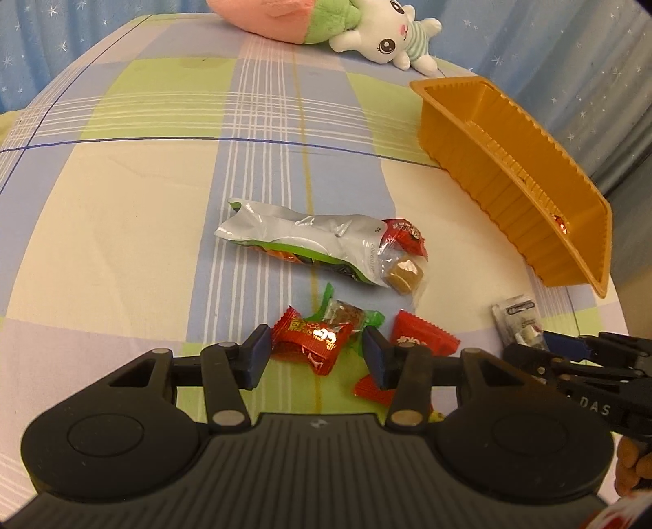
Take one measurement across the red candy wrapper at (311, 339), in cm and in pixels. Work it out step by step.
Actual size: about 3.8 cm
Edge pixels: (274, 325), (340, 351)
Size in pixels = sqrt((340 - 274)^2 + (351 - 325)^2) = 71 px
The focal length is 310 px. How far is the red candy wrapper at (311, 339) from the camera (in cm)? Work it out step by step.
Distance from the camera = focal length * actual size / size in pixels = 310 * 3.8 / 71 = 16.6 cm
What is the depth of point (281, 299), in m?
0.186
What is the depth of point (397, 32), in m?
0.355
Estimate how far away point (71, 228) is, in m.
0.170
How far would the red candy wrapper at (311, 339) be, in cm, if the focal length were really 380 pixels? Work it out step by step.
Distance from the camera = focal length * actual size / size in pixels = 380 * 3.8 / 71 = 20.3 cm
